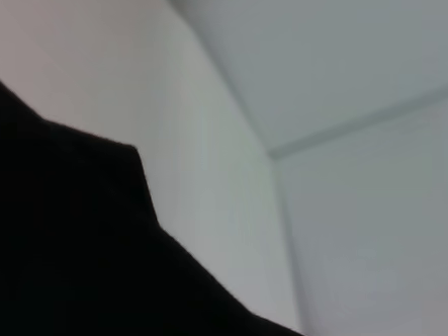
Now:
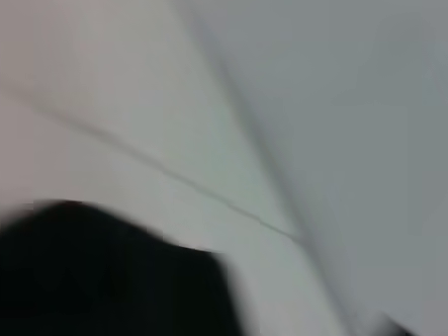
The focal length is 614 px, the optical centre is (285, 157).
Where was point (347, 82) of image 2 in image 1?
[403, 313]
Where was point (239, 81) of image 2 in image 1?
[304, 285]
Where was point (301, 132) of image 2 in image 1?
out of view
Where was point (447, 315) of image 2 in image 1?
out of view
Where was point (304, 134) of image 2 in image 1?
out of view
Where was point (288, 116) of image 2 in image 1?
[343, 332]
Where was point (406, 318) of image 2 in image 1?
out of view
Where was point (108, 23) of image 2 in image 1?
[206, 247]
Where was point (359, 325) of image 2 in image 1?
out of view
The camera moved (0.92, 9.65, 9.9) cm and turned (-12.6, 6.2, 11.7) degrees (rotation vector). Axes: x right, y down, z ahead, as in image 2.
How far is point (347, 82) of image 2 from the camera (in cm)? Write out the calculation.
Match in image 1: (403, 313)
Lens distortion: small
Without the rotation = (403, 313) rotated by (12.6, -6.2, -11.7) degrees = (348, 155)
Shift in y = 155 - 82 = 73 px
Pixels from centre = 155 - 157 = -2 px
Depth = (focal length * move down - pixels from centre * move ahead) / shift = (614 * 9.65 - (-2) * 9.9) / 73 = (5925.1 - (-19.8)) / 73 = 5944.9 / 73 = 81.4 cm
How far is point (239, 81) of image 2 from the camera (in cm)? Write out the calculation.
Match in image 1: (304, 285)
Lens distortion: small
Without the rotation = (304, 285) rotated by (12.6, -6.2, -11.7) degrees = (249, 149)
Shift in y = 149 - 81 = 68 px
Pixels from centre = 149 - 157 = -8 px
Depth = (focal length * move down - pixels from centre * move ahead) / shift = (614 * 9.65 - (-8) * 9.9) / 68 = (5925.1 - (-79.2)) / 68 = 6004.3 / 68 = 88.3 cm
